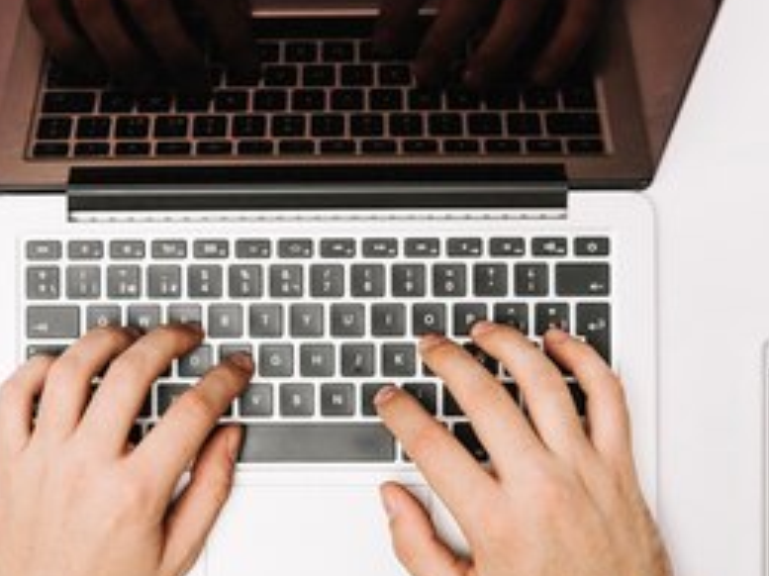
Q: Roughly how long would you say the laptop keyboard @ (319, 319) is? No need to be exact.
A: ~28 centimeters
